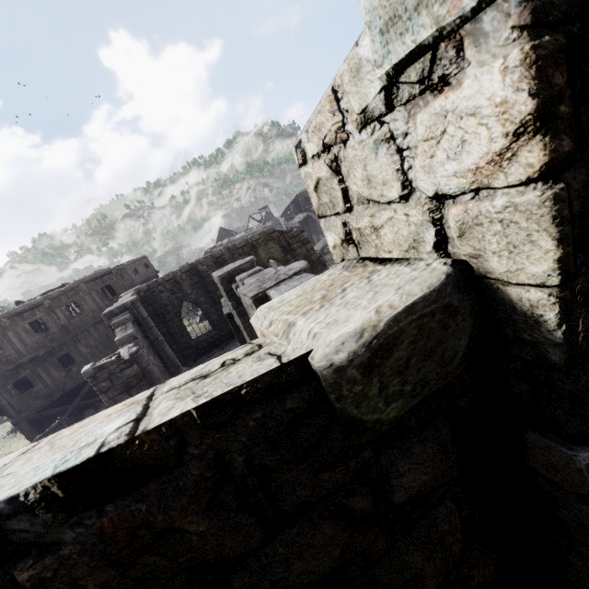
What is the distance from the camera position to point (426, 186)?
1105 mm

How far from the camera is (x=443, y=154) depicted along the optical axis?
0.99 metres

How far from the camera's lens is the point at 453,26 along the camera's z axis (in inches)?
30.3

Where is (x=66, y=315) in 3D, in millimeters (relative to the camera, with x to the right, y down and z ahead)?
(-15227, 1384, 19688)

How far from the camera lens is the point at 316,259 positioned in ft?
75.7

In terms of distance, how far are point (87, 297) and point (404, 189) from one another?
24.5 m

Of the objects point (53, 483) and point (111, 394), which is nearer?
point (53, 483)

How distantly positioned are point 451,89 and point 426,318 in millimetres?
713

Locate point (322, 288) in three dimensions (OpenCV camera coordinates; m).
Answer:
(0.14, -0.03, 1.44)

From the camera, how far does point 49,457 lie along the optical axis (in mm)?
899

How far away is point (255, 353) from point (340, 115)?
1100 millimetres

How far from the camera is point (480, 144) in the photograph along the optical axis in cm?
88

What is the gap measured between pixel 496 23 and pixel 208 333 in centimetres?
2145

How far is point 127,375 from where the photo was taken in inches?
378

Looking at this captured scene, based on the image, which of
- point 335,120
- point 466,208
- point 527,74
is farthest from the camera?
point 335,120

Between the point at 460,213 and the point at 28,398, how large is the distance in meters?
24.8

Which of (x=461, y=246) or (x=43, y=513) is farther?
(x=461, y=246)

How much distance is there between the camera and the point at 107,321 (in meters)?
13.9

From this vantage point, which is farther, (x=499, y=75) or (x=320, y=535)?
(x=320, y=535)

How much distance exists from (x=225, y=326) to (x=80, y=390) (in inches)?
463

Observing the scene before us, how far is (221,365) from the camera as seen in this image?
3.99 feet

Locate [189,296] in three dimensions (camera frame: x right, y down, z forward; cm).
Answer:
(-709, 15, 1983)

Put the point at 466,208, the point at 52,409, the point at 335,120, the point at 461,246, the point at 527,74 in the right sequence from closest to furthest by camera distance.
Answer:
the point at 527,74 < the point at 466,208 < the point at 461,246 < the point at 335,120 < the point at 52,409
